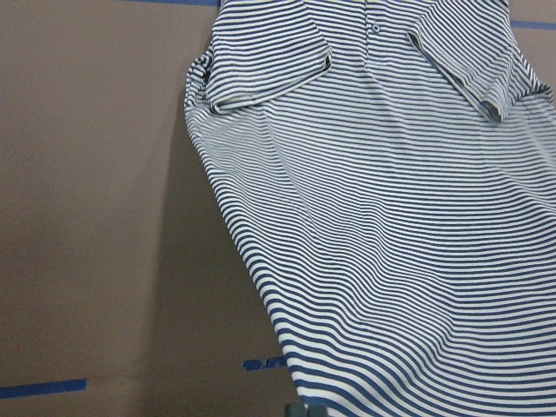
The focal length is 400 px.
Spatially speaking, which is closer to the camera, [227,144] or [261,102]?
[227,144]

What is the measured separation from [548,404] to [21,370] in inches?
17.04

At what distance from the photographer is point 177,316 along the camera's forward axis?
399 mm

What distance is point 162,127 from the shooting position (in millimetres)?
423

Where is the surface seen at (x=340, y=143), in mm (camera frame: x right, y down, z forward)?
(66, -72, 435)

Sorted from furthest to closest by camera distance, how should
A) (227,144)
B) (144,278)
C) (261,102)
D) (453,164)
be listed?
1. (453,164)
2. (261,102)
3. (144,278)
4. (227,144)

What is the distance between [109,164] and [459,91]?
41.6 cm

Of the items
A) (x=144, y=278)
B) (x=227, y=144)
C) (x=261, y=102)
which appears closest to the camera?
(x=227, y=144)

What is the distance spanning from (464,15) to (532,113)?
0.506 feet

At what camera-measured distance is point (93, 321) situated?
383 mm

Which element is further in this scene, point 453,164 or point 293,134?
point 453,164

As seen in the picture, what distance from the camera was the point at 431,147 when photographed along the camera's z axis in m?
0.466

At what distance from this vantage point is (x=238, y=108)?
41.0cm

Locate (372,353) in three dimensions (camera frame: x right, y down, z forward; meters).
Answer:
(0.055, 0.084, 0.237)

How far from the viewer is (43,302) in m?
0.377

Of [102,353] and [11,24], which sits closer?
[102,353]

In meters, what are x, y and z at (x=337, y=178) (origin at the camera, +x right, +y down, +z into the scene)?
(0.059, -0.032, 0.400)

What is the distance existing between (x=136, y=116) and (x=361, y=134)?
24.2 centimetres

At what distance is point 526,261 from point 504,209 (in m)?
0.059

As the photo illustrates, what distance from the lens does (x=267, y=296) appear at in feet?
0.779

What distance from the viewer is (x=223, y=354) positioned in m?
0.402

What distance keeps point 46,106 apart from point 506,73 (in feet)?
1.755

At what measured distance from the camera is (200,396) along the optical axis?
1.287 ft
